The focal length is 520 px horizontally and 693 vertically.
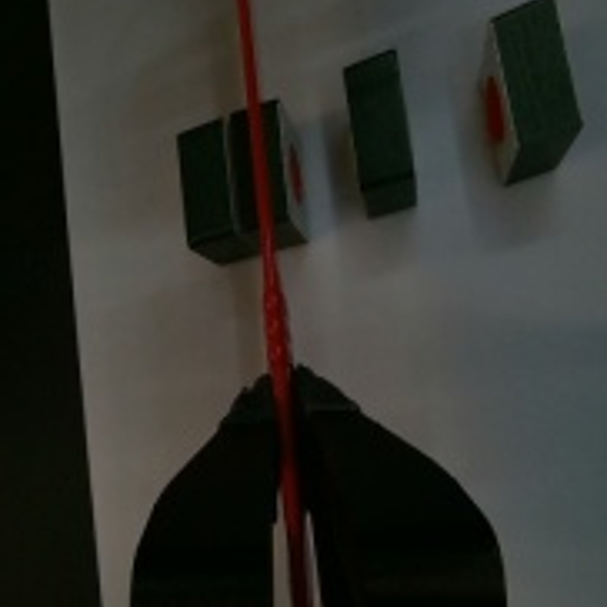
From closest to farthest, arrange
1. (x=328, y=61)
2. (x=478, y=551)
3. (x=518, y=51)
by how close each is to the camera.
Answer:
(x=478, y=551)
(x=518, y=51)
(x=328, y=61)

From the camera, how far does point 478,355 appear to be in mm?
223

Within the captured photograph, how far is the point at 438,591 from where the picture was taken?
0.072 metres

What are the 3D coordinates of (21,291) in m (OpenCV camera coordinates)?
(-0.154, -0.005, 0.273)

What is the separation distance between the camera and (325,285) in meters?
0.239

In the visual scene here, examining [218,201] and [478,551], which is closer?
[478,551]

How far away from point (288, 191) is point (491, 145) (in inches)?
3.50

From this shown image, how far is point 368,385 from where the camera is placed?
0.231 m

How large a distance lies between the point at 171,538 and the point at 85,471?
21.0cm

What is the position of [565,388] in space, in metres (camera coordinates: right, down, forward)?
(0.104, 0.026, 0.215)

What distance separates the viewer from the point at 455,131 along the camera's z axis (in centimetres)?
23.3

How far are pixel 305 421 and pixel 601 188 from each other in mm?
170

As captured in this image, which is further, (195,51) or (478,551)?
(195,51)

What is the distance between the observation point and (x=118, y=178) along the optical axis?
266 mm

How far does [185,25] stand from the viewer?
0.869ft

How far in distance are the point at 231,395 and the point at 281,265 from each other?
5.1 centimetres

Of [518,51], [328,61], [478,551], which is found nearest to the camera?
[478,551]

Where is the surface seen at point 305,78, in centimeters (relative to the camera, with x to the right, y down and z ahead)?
(0.0, -7.9, 24.9)

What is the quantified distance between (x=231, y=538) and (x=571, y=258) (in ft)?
0.629

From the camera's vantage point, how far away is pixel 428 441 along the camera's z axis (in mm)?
224

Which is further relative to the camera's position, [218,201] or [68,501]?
[68,501]

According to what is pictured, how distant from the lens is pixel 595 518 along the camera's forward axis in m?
0.209

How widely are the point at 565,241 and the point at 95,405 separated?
0.224 meters
